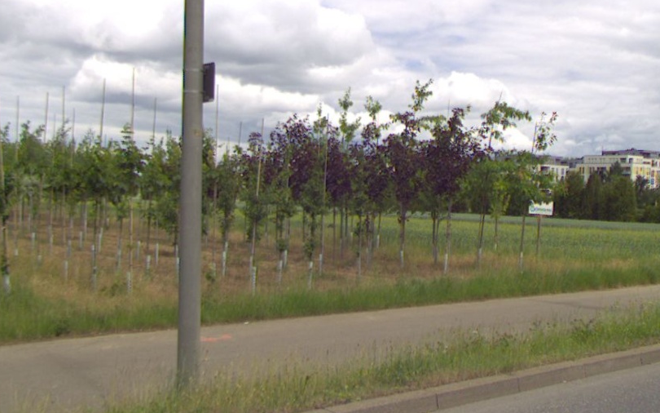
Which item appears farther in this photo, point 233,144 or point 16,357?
point 233,144

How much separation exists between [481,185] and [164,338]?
1657cm

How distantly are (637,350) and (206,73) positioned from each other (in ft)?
16.2

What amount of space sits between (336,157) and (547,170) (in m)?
7.24

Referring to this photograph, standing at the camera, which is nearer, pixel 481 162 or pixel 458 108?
pixel 458 108

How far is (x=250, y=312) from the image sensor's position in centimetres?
1397

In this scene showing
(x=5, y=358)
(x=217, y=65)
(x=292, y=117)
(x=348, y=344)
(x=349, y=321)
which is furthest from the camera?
(x=292, y=117)

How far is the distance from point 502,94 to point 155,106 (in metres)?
11.6

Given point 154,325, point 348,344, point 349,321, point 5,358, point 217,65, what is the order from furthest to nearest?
point 349,321 → point 154,325 → point 348,344 → point 5,358 → point 217,65

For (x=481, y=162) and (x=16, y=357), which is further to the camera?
(x=481, y=162)

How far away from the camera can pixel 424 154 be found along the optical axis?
79.8 feet

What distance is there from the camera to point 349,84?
31808mm

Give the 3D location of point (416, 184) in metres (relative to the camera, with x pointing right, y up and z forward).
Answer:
(2.81, 0.66, 25.98)

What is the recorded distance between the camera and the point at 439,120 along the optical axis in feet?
95.6

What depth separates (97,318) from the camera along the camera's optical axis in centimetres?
1235

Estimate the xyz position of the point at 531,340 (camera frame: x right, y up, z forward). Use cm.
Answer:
(204, -130, 816)

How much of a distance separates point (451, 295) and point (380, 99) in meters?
14.2

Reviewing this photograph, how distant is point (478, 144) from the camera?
24.3m

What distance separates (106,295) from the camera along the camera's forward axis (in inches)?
619

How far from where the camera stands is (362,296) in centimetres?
1585

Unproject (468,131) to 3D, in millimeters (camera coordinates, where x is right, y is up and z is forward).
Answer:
(4232, 2188, 24730)

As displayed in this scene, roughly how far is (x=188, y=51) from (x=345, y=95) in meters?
26.0

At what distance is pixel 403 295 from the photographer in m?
16.7
